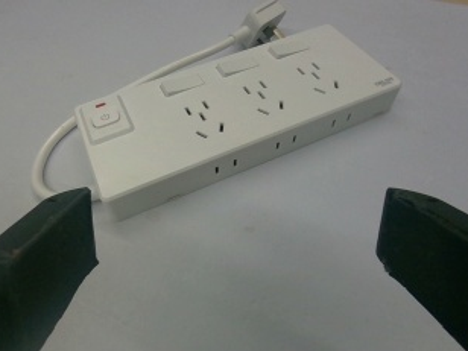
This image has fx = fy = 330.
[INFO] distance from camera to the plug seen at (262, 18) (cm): 26.3
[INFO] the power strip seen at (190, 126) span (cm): 20.9
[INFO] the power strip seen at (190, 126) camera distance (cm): 21.2
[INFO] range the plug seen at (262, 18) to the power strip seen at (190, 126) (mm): 121
